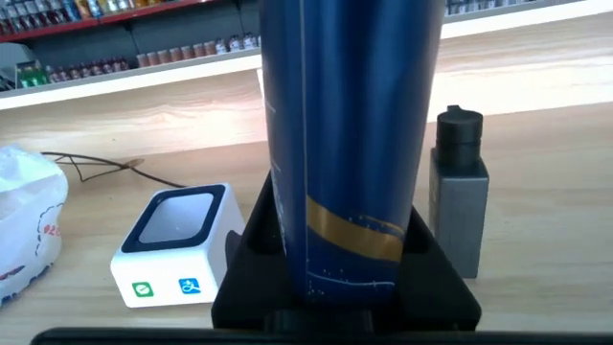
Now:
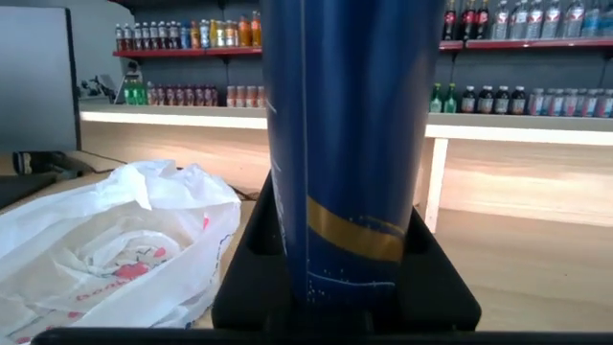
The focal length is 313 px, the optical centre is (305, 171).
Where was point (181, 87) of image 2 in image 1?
[86, 66]
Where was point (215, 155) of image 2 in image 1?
[78, 131]
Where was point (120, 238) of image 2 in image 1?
out of view
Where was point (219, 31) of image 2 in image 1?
out of view
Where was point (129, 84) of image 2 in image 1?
[25, 73]
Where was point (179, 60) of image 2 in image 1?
[74, 35]
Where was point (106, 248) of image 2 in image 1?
out of view
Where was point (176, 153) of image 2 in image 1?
[39, 138]
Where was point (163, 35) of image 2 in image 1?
[43, 9]
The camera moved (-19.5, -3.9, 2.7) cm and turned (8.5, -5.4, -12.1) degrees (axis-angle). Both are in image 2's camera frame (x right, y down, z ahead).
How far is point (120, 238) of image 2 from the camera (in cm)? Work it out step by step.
In image 1: out of view, so can't triangulate
Depth by eye ≈ 38.2 cm
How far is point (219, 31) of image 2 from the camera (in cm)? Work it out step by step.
In image 1: out of view, so can't triangulate
Depth by eye ≈ 192.4 cm
